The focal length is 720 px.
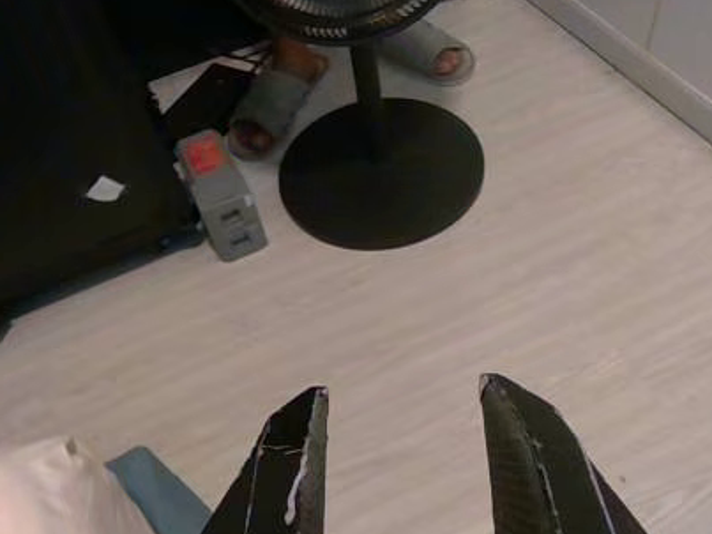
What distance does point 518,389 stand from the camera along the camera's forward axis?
10.0 cm

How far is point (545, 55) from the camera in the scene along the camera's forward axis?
1.270 metres

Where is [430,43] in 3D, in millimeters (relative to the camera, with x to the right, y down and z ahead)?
(127, -380, 1247)

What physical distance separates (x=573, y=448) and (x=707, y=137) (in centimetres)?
113.8

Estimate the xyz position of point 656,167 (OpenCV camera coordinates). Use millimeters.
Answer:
(448, -148, 1085)

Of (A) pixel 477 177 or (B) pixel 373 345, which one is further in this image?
(A) pixel 477 177

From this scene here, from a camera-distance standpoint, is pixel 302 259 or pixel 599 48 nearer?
pixel 302 259

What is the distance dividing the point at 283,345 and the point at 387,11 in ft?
1.452

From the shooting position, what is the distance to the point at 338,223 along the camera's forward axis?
3.505 ft

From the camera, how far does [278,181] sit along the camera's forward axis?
1.148 metres

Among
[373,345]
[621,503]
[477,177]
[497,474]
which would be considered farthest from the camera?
[477,177]

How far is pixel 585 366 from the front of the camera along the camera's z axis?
903 mm

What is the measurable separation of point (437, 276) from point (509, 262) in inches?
4.05

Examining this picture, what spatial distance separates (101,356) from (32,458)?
2.010ft

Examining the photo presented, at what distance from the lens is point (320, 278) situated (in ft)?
3.395

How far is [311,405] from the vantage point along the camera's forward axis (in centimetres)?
10.1

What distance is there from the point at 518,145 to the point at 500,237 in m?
0.190

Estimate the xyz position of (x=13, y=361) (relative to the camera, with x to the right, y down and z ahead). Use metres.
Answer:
(-0.481, 0.133, 1.006)

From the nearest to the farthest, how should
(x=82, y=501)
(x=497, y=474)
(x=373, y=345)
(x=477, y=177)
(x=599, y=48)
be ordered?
(x=497, y=474), (x=82, y=501), (x=373, y=345), (x=477, y=177), (x=599, y=48)

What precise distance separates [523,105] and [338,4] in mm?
468

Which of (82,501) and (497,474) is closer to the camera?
(497,474)

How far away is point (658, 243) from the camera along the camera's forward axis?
1.002 meters

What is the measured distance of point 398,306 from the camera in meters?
0.988
